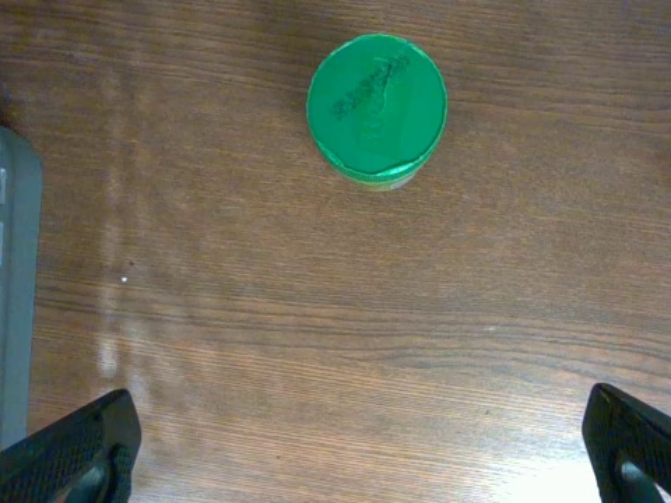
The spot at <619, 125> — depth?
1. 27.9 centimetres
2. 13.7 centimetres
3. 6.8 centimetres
1
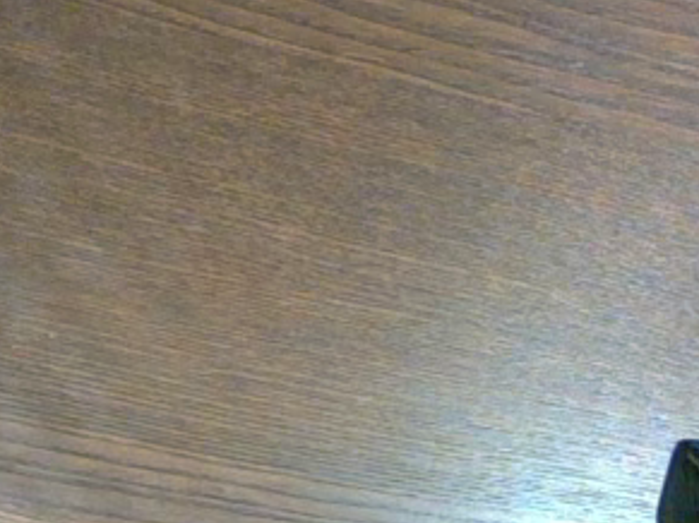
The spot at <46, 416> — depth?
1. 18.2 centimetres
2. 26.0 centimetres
2
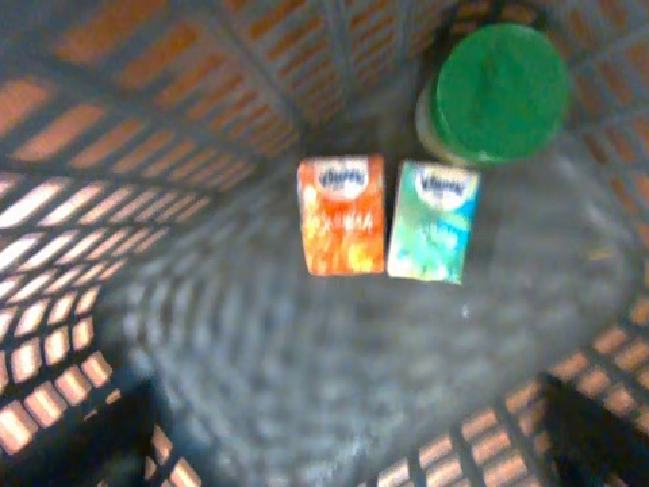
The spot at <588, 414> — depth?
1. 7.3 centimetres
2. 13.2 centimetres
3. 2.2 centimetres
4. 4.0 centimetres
1
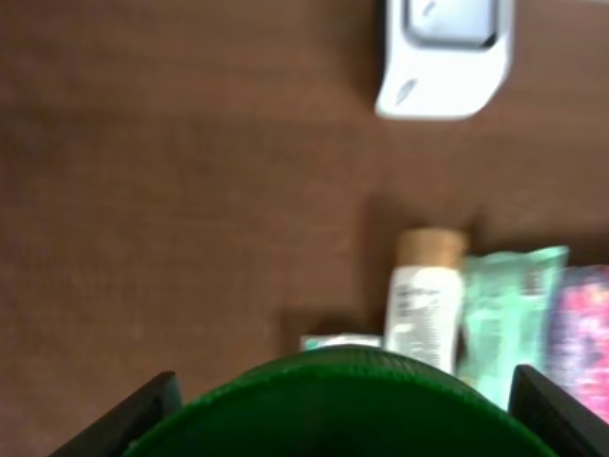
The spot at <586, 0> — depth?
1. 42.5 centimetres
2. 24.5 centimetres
1
